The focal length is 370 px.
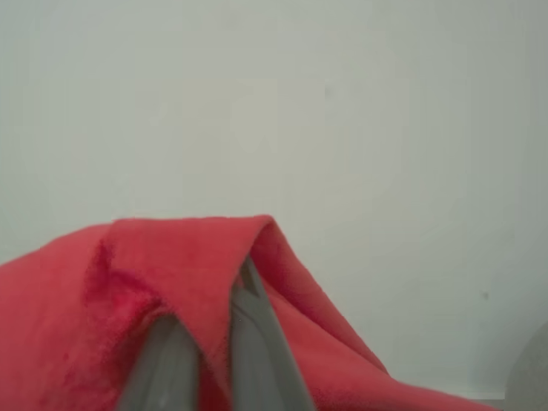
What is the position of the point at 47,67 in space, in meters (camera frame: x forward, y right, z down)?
(0.595, -0.396, -0.244)

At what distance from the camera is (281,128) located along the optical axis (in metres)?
0.54

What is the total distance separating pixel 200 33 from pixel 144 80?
0.12 meters

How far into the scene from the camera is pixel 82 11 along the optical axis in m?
0.54

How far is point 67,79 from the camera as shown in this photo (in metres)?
0.60

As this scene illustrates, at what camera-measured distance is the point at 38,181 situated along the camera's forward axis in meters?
0.69

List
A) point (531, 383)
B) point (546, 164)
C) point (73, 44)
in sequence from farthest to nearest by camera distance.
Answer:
point (73, 44) → point (546, 164) → point (531, 383)

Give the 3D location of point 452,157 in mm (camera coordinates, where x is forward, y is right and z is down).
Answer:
(491, 226, -61)

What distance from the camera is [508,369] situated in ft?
1.86

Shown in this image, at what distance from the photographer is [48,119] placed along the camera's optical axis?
25.00 inches

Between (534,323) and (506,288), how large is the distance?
0.07m

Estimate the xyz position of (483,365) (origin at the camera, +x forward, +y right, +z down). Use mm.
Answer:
(576, 327, 250)

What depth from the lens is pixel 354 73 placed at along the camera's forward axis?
0.49 m

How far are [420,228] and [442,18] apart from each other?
0.26 metres

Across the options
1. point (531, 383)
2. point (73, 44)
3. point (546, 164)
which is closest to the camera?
point (531, 383)

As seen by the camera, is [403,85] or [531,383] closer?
[531,383]

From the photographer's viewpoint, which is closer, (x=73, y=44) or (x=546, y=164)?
(x=546, y=164)

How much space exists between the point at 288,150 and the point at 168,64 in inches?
8.85

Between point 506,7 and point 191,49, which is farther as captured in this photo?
point 191,49

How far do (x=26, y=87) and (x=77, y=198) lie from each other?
0.22m

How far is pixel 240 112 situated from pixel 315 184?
15.4cm

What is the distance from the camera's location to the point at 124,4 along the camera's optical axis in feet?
1.73

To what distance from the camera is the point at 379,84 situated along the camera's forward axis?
0.48m
